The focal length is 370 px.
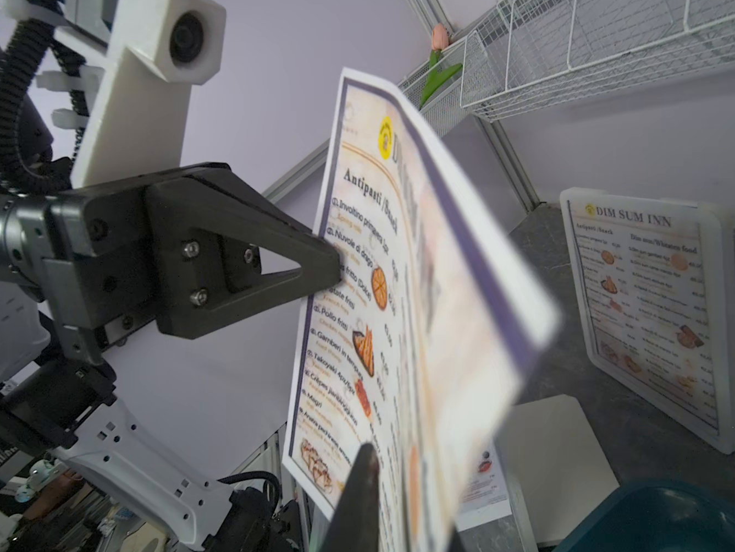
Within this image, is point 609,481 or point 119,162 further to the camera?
point 609,481

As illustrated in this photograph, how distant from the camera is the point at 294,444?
0.208 meters

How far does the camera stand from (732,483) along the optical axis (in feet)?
1.000

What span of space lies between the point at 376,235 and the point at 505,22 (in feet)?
1.972

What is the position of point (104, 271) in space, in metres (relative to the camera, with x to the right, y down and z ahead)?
(-0.099, -0.002, 0.146)

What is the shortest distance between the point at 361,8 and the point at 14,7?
704 mm

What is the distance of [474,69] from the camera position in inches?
23.92

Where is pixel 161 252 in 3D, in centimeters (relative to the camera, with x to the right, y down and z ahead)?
(-8.4, -0.9, 15.7)

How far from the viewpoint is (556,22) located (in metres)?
0.518

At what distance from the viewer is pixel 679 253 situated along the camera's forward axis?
281 millimetres

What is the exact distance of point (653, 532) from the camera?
0.293 metres

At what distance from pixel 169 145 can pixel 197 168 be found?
0.014m

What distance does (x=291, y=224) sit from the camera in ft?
0.542

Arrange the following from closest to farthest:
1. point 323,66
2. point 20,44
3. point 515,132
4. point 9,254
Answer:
point 20,44 → point 9,254 → point 323,66 → point 515,132

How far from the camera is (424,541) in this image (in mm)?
67

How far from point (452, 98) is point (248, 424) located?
2.371ft

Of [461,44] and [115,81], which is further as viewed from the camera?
[461,44]

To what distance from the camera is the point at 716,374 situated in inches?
11.52

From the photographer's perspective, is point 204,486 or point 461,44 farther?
point 461,44

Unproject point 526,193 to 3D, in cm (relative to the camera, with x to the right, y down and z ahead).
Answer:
(37.3, -18.1, 83.5)

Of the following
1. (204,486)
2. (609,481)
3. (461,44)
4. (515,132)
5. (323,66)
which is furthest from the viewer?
(515,132)

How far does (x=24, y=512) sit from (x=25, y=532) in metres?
0.053

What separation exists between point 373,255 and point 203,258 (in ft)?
0.250
